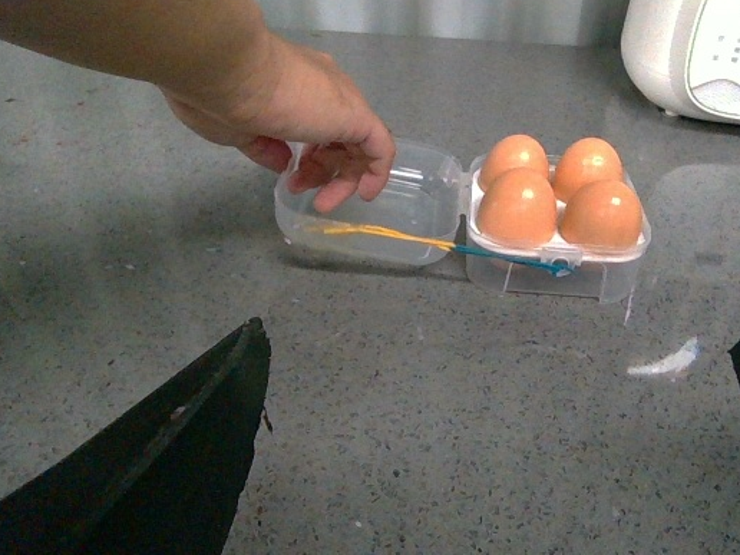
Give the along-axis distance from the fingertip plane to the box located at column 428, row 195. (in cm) The box located at column 428, row 195: 28.3 centimetres.
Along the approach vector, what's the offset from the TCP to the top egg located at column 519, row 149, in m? Something like 0.236 metres.
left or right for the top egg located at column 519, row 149 right
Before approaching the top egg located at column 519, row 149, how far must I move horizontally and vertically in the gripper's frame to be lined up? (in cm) Shift 3.2 centimetres to the right and 6.4 centimetres down.
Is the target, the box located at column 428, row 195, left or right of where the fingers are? Left, as far as I can tell.
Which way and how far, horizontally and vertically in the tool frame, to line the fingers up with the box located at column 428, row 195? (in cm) To line the gripper up with the box located at column 428, row 195 in its own frame, it should move 2.4 centimetres to the left and 11.9 centimetres down.
